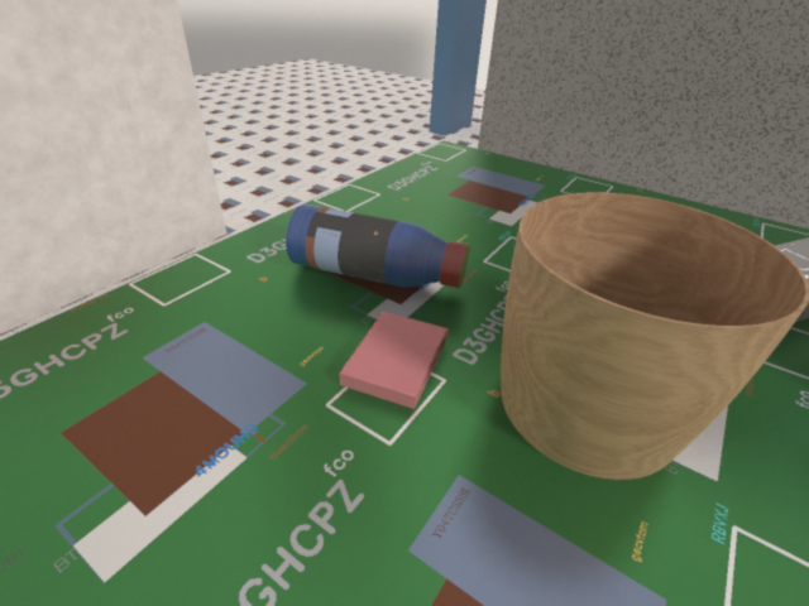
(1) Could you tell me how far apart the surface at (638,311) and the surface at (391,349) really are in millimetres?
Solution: 138 millimetres
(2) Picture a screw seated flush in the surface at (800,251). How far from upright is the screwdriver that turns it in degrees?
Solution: 0 deg
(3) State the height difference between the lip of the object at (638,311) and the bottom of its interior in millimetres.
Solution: 88 millimetres
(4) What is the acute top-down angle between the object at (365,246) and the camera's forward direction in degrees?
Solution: 74 deg
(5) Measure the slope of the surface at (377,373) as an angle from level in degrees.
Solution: 0 deg
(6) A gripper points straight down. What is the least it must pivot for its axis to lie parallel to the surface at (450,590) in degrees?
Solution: 90 deg
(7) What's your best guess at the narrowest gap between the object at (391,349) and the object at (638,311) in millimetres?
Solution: 35 millimetres
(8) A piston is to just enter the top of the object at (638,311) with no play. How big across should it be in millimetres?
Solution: 103 millimetres
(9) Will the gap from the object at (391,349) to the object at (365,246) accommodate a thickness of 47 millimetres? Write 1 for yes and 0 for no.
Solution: 0
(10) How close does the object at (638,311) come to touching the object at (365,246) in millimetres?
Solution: 54 millimetres
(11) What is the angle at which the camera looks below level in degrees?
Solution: 36 deg
